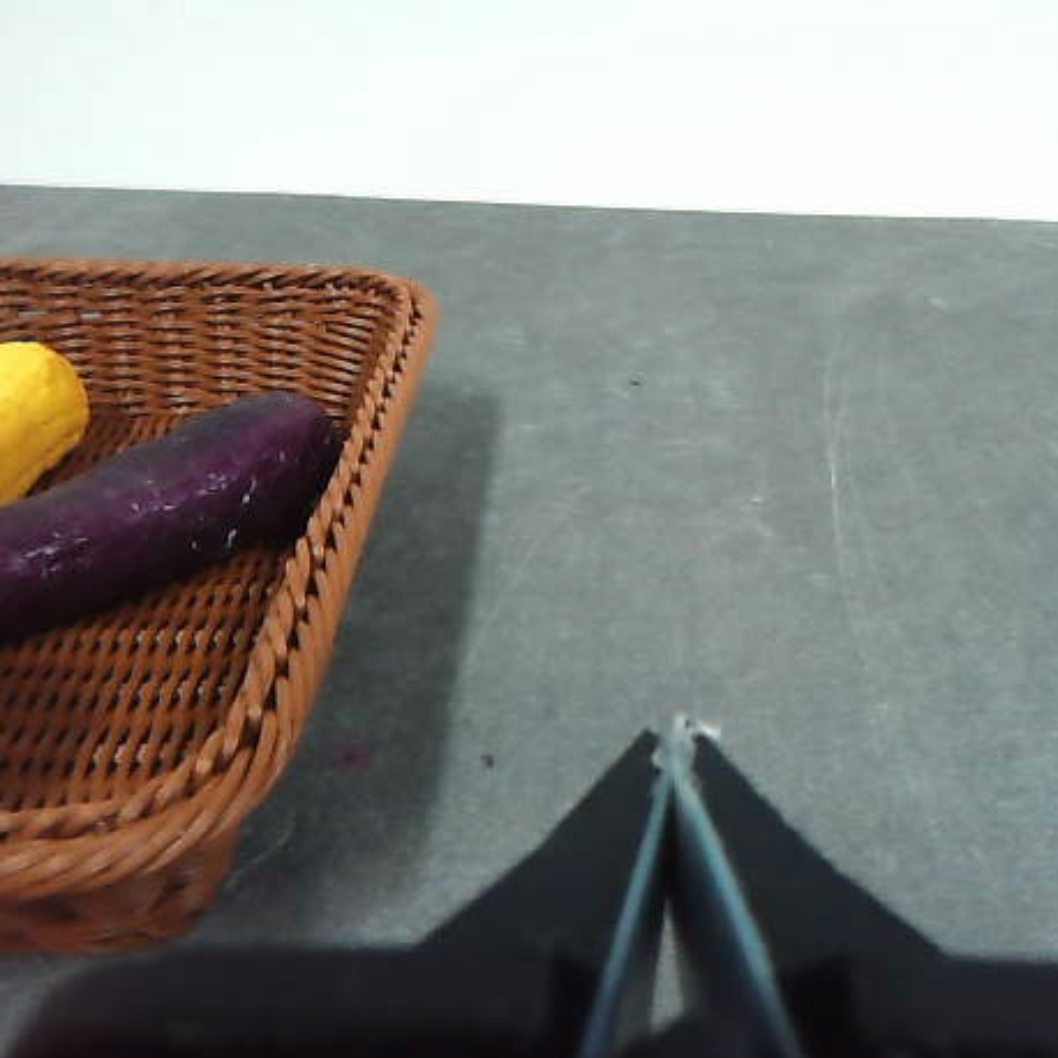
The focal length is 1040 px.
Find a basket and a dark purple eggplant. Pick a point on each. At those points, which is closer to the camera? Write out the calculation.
Basket: pixel (144, 721), depth ≈ 27.3 cm
Dark purple eggplant: pixel (236, 474), depth ≈ 31.0 cm
Compare the depths: 27.3 < 31.0
Answer: basket
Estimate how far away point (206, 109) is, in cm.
64.7
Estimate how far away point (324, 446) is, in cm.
33.9
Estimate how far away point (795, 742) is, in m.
0.295
